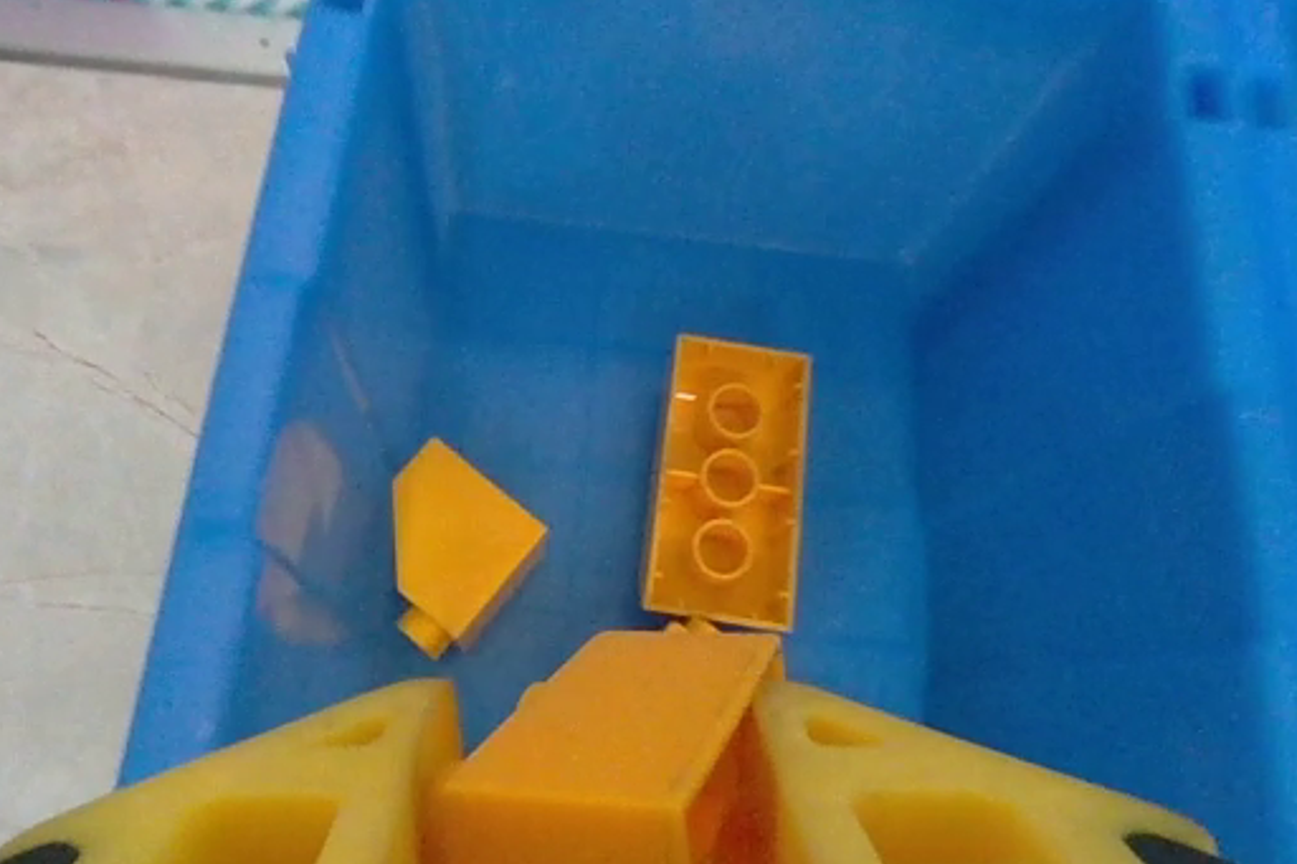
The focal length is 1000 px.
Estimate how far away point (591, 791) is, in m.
0.067
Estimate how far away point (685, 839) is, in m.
0.064
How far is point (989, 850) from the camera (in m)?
0.070
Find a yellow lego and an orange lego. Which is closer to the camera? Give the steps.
Yellow lego: pixel (467, 546), depth ≈ 20.3 cm
Orange lego: pixel (596, 827), depth ≈ 6.6 cm
Depths: 6.6 < 20.3
Closer: orange lego
